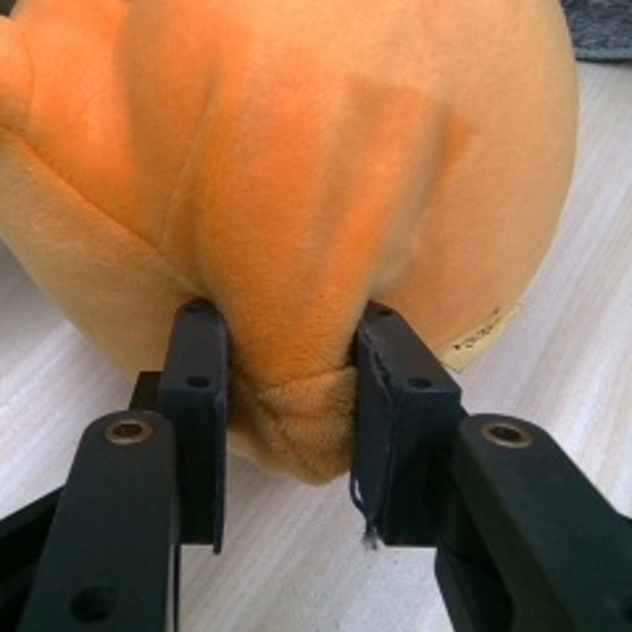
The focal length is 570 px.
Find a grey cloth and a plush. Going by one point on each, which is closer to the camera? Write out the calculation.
Grey cloth: at (622, 30), depth ≈ 26.4 cm
Plush: at (290, 159), depth ≈ 8.3 cm
Depths: 8.3 < 26.4
Closer: plush
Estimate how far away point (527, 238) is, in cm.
11.3
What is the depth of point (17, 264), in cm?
18.6
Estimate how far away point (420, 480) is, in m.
0.08
